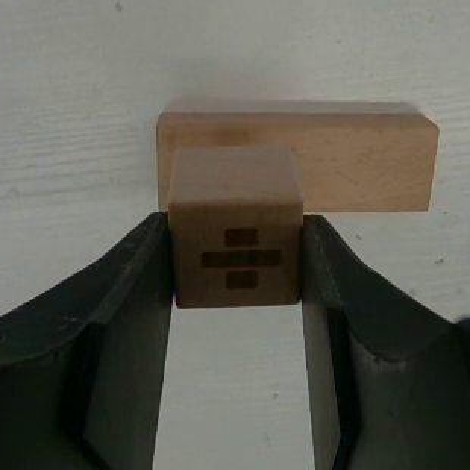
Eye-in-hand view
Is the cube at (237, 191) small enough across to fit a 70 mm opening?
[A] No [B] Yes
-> B
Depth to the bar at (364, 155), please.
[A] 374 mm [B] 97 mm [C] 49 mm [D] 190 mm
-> D
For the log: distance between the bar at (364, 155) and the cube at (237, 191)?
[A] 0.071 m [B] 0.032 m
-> A
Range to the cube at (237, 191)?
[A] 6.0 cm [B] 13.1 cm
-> B
